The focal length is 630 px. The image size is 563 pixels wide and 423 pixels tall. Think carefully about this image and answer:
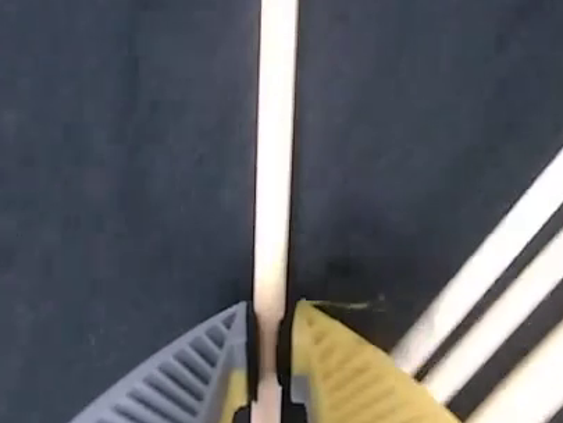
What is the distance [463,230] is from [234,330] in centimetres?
5.2

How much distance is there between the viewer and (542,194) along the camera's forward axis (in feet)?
0.414

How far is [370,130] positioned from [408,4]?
0.024 metres

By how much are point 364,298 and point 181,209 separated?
0.146 feet

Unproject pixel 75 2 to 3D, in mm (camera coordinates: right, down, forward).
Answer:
(-39, -40, 123)

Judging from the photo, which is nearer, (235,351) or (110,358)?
(235,351)

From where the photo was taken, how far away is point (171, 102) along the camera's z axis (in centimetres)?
12.9

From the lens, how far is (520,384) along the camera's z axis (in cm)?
13.6

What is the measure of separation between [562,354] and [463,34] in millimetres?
69

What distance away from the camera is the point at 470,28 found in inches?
4.67

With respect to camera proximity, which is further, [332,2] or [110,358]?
[110,358]

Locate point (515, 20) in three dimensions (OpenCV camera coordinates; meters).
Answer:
(0.043, -0.035, 0.118)

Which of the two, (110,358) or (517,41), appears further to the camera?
(110,358)

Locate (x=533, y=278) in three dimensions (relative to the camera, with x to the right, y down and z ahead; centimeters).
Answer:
(5.2, 1.4, 12.9)

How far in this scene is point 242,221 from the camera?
0.137 meters

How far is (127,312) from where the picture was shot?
0.145 m

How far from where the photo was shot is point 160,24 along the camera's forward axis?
124 millimetres

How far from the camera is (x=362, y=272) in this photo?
13.6 centimetres

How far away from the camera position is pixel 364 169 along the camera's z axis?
0.421 feet
